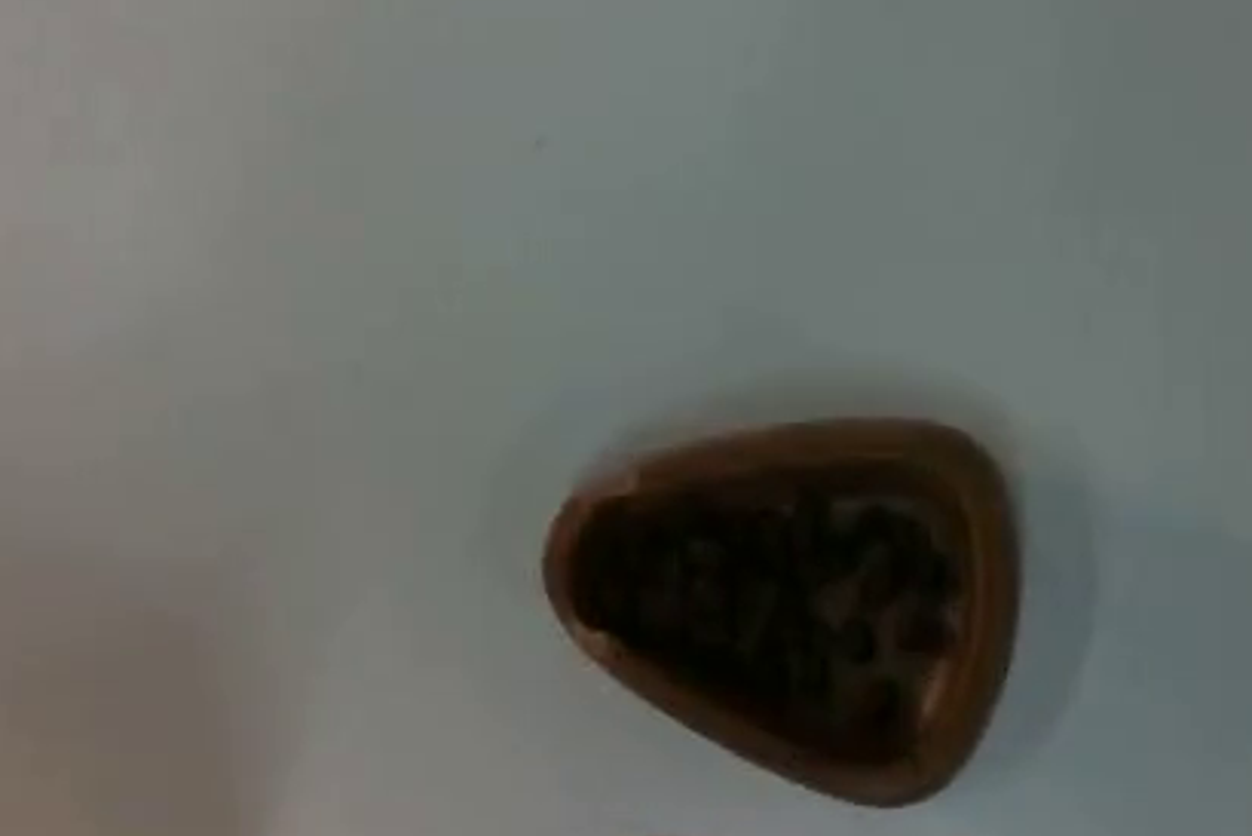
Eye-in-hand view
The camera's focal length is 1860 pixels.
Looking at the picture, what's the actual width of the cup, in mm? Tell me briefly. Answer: About 92 millimeters.
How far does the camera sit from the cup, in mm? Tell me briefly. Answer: Roughly 376 millimeters.
